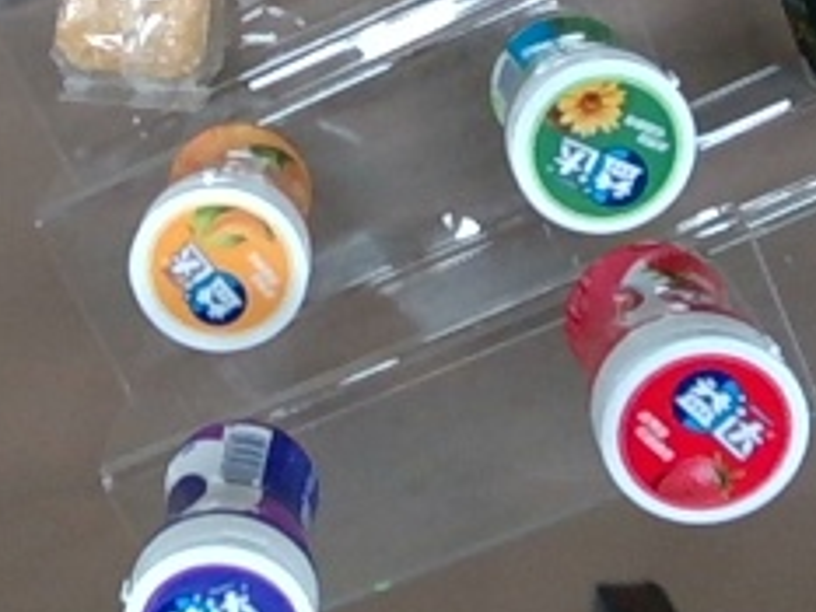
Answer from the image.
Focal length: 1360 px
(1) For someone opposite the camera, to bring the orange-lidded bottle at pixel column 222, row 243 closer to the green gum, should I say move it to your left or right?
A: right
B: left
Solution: B
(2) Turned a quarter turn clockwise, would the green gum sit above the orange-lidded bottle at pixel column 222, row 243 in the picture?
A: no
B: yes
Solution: A
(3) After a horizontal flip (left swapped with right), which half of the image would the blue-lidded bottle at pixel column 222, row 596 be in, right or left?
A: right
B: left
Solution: A
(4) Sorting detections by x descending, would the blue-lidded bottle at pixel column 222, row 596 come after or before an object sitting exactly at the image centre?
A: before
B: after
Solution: B
